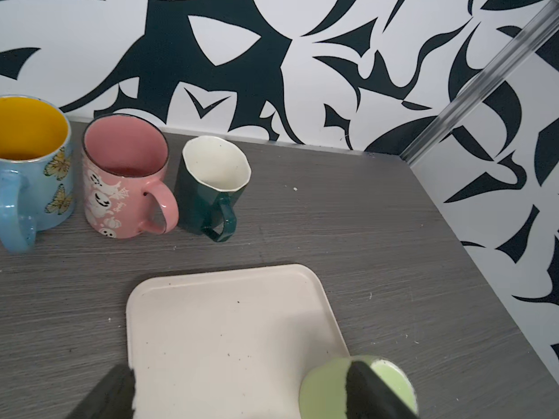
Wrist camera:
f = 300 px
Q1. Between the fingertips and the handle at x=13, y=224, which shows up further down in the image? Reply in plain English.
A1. The fingertips are further down in the image.

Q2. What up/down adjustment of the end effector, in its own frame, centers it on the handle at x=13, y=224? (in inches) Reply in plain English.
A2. The TCP, moving up or down in the gripper frame to center on the handle at x=13, y=224, needs to go 1.5 inches down.

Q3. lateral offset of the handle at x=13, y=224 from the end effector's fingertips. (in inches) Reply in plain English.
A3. The TCP must translate sideways to align with the handle at x=13, y=224, by 7.6 inches left.

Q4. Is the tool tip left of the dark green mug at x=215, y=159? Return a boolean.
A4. false

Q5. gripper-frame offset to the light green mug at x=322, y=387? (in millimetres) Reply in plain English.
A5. The hand-frame displacement from the fingertips to the light green mug at x=322, y=387 is 93 millimetres right, 211 millimetres down and 142 millimetres forward.

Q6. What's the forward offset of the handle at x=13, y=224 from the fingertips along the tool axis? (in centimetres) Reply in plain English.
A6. The forward distance from the fingertips along the tool axis to the handle at x=13, y=224 is 16.8 centimetres.

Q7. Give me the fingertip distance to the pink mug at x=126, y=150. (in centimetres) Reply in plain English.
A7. The pink mug at x=126, y=150 lies roughly 30.5 centimetres from the fingertips.

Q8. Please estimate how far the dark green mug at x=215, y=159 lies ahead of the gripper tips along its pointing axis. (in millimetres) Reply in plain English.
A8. The approach-axis offset between the TCP and the dark green mug at x=215, y=159 is 314 millimetres.

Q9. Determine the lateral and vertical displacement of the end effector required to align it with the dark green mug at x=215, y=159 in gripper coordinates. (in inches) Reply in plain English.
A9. Aligning the claw with the dark green mug at x=215, y=159 in the gripper's frame takes 0.9 inches left and 1.2 inches down.

